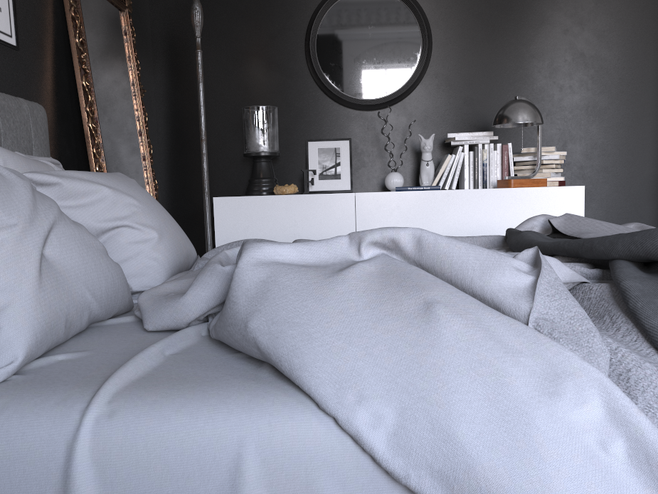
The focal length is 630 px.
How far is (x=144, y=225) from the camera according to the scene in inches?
77.9

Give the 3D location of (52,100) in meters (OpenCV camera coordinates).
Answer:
(-1.33, -0.70, 3.05)

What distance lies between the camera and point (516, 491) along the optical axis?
845 mm

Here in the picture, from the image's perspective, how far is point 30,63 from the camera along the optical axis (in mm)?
2838

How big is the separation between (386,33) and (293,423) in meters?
4.10

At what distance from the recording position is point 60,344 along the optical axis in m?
1.37

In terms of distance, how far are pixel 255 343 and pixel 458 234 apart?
318 cm

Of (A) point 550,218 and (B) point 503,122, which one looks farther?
(B) point 503,122

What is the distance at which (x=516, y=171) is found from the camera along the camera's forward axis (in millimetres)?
4511

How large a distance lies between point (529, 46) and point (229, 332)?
4151mm

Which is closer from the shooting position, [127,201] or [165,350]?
[165,350]

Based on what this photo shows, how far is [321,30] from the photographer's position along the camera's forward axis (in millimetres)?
4619

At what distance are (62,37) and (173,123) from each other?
1563 mm

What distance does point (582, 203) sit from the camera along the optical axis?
160 inches

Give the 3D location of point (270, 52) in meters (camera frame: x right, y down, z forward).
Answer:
(-0.43, -1.43, 4.67)

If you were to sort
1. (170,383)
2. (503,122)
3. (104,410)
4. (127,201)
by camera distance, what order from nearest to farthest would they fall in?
(104,410) < (170,383) < (127,201) < (503,122)

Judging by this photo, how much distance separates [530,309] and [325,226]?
122 inches

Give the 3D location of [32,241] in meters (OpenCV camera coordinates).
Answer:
(-0.59, -0.01, 1.26)

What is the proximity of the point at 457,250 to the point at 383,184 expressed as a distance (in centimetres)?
355

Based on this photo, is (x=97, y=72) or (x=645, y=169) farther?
(x=645, y=169)

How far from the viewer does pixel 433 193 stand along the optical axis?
4.08 metres

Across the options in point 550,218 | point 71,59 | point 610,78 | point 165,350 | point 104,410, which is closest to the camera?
point 104,410

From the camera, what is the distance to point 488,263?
46.2 inches
